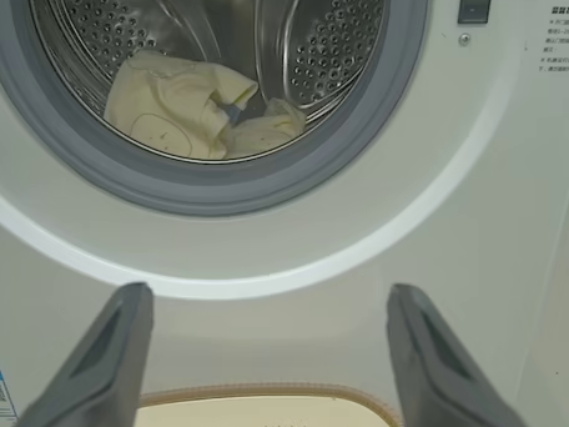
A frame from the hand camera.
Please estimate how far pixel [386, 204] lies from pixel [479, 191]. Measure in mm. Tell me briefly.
Best guess: 77 millimetres.
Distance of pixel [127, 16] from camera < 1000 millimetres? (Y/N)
Y
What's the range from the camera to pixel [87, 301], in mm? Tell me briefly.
It's roughly 557 millimetres from the lens.
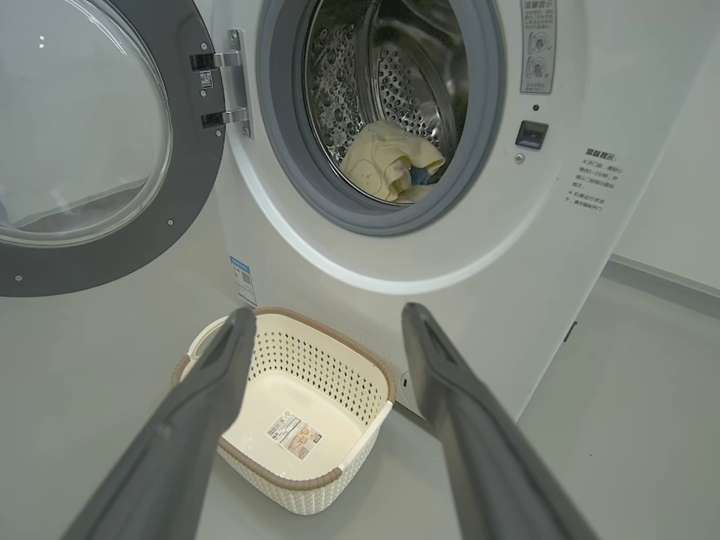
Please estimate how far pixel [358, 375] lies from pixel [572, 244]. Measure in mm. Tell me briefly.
Best guess: 358 millimetres.
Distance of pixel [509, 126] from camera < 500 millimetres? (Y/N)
Y
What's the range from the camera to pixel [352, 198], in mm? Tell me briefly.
It's roughly 553 millimetres from the lens.
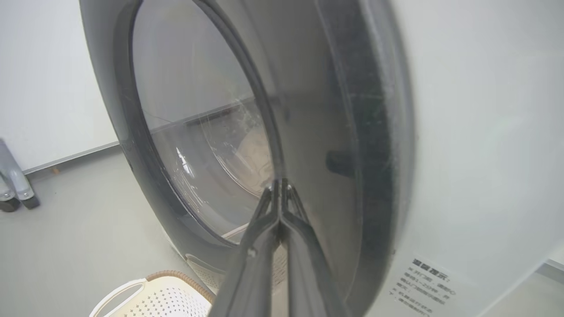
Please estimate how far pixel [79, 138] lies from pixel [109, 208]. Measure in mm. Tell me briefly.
Best guess: 394 millimetres.
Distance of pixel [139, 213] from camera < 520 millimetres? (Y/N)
N
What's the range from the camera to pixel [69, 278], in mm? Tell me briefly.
It's roughly 564 millimetres from the lens.
